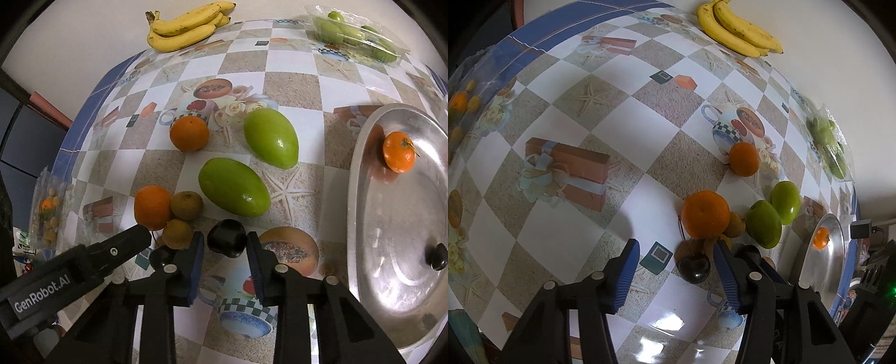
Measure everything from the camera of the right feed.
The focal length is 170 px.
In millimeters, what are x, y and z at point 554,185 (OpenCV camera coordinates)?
(-105, -10, 123)

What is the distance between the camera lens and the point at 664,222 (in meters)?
0.15

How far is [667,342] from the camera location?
128 millimetres

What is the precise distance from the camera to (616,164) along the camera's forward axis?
14.4 cm

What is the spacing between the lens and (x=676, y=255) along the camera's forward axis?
0.15 meters

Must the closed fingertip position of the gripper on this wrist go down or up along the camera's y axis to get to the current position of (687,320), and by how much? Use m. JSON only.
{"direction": "down", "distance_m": 0.087}

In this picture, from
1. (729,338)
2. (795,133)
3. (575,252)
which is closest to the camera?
(575,252)

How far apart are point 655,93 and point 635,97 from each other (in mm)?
24

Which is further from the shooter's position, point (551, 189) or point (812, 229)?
point (812, 229)

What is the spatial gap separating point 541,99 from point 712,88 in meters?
0.22

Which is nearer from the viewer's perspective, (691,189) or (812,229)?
(691,189)

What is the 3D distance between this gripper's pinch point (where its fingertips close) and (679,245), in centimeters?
2.1

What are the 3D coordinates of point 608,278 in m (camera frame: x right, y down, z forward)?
(-0.035, 0.043, 0.078)

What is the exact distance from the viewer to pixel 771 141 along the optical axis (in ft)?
0.71

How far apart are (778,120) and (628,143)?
24.9 centimetres

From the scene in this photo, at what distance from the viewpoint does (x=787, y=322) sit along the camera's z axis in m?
0.05

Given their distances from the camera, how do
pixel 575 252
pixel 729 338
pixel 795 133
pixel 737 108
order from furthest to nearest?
pixel 795 133 → pixel 737 108 → pixel 729 338 → pixel 575 252

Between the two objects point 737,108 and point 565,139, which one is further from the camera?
point 737,108

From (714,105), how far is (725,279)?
19.4 cm

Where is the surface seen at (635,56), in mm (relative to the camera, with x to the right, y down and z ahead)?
(-54, -188, 170)

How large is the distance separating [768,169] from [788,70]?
0.35 metres

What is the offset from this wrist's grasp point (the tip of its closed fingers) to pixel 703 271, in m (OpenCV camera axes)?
(0.024, 0.028, 0.004)

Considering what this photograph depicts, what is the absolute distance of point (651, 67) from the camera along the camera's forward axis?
0.17 metres

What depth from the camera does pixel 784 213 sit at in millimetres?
172

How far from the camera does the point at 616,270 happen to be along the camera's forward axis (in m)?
0.09

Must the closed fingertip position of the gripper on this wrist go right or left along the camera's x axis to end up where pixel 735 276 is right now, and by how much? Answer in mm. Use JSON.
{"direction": "right", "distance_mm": 32}

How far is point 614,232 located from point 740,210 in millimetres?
130
